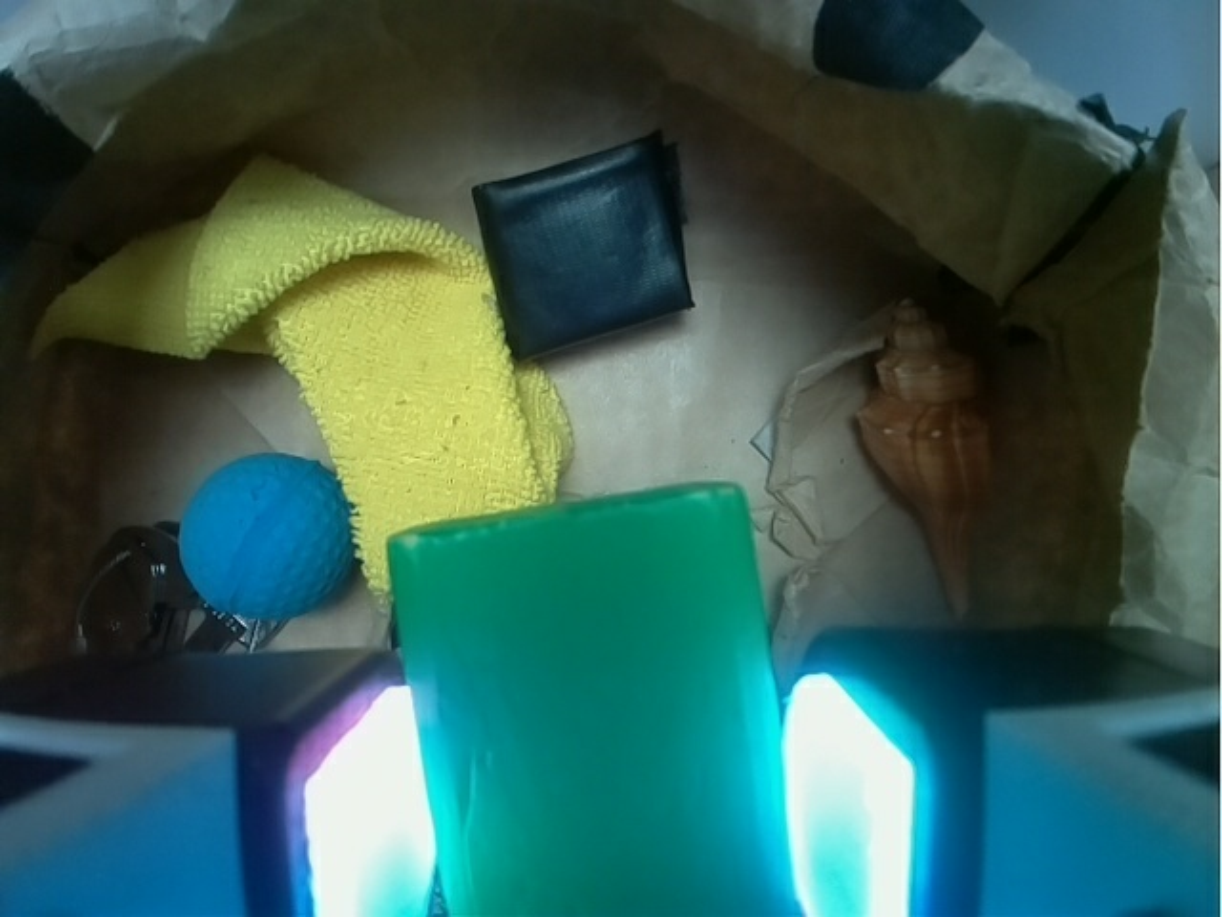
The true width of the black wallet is five centimetres.
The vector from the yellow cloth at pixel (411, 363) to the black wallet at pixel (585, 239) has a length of five centimetres.
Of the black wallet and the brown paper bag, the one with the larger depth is the black wallet.
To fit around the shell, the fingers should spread three centimetres.
